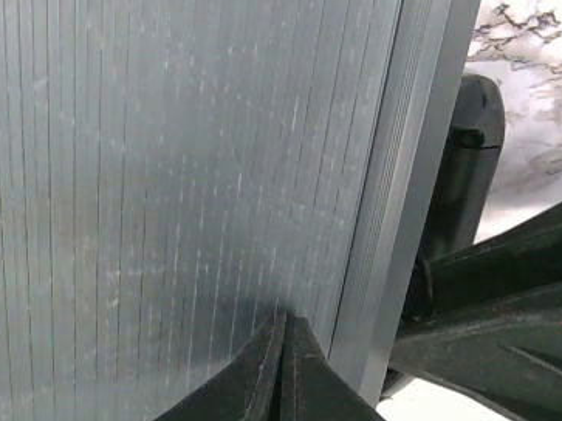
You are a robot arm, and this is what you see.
Which one is farther, camera-wise: pixel [212, 203] or pixel [561, 58]?
The farther one is pixel [561, 58].
From the camera, how far is pixel [319, 226]?
It's roughly 14.1 centimeters from the lens.
Work out how far pixel [256, 44] is from the camera's viewpoint.
Estimated at 12.4 centimeters.
how far is pixel [212, 203] from pixel [457, 265] in real life
Roughly 9.1 centimeters in a straight line.
For this image, determine the depth of pixel [505, 287].
18.7 centimeters.
